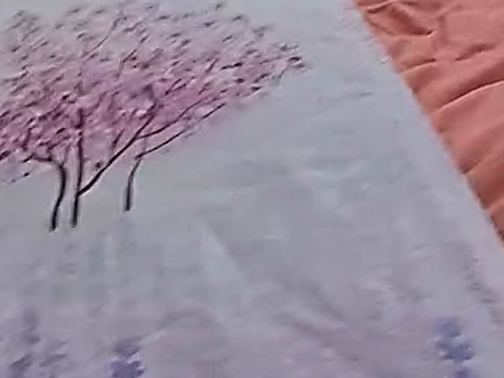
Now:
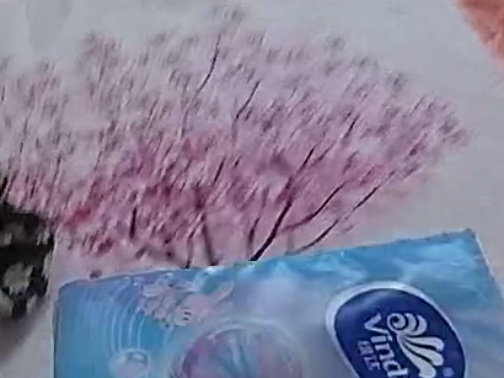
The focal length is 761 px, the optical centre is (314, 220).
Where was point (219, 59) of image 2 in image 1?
[119, 22]
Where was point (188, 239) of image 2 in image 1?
[66, 147]
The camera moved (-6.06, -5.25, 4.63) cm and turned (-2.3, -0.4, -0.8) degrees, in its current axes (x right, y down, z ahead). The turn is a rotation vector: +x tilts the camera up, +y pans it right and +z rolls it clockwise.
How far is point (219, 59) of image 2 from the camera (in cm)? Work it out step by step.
Match in image 1: (119, 22)
Lens distortion: too large to triangulate
Depth: about 36.0 cm
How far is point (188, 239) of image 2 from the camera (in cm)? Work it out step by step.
Match in image 1: (66, 147)
Lens distortion: too large to triangulate
Depth: about 26.9 cm
